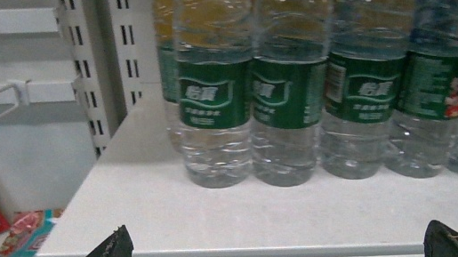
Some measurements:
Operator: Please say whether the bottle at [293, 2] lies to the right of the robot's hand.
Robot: Yes.
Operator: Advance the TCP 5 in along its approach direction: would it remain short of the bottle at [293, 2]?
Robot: Yes.
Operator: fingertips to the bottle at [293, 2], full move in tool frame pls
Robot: 1.2 in right, then 1.6 in up, then 8.4 in forward.
